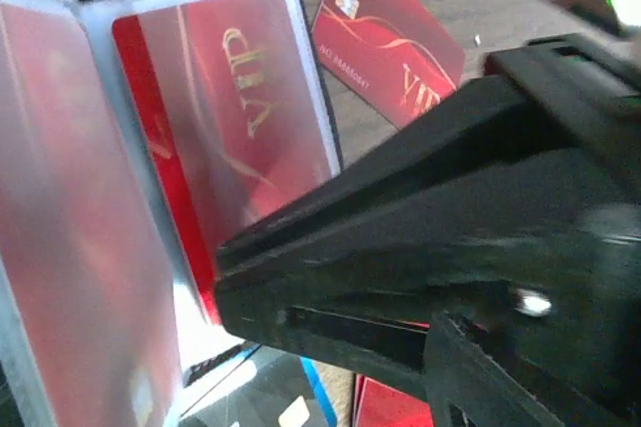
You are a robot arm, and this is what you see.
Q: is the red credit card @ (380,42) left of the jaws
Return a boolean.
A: false
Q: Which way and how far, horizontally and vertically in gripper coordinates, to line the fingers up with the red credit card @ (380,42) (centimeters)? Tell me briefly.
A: Go 4.6 centimetres to the right and 3.0 centimetres up.
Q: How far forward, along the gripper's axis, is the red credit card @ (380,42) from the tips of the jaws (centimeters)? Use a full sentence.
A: The axial distance from the jaws to the red credit card @ (380,42) is 12.5 centimetres.
